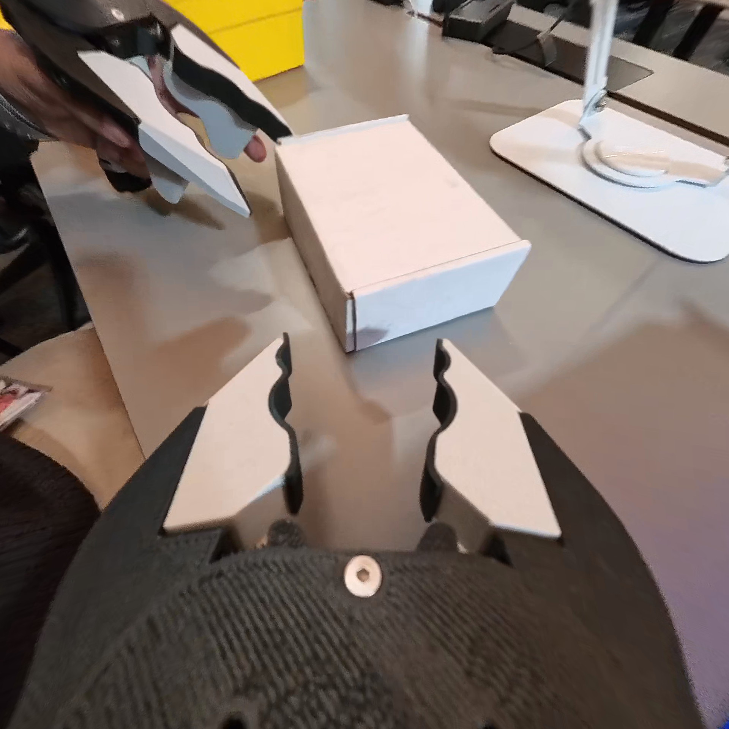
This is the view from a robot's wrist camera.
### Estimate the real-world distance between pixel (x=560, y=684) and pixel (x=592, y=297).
243 millimeters

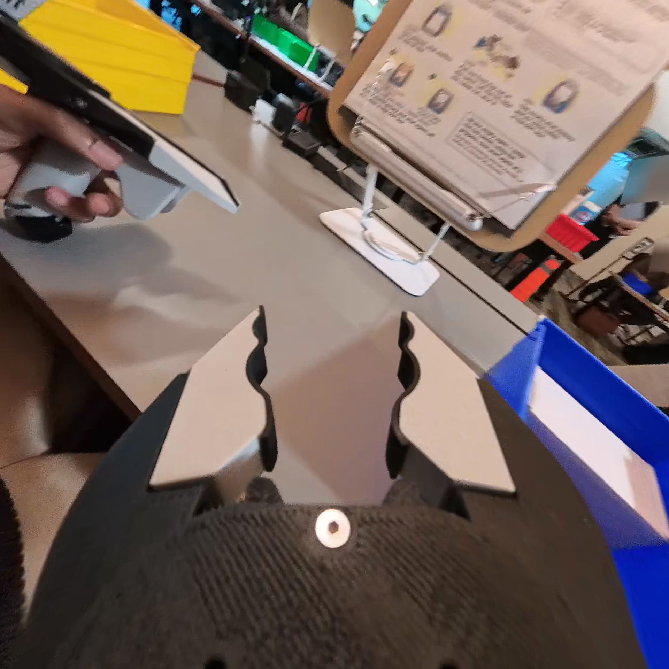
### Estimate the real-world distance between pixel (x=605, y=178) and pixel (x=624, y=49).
5214 millimeters

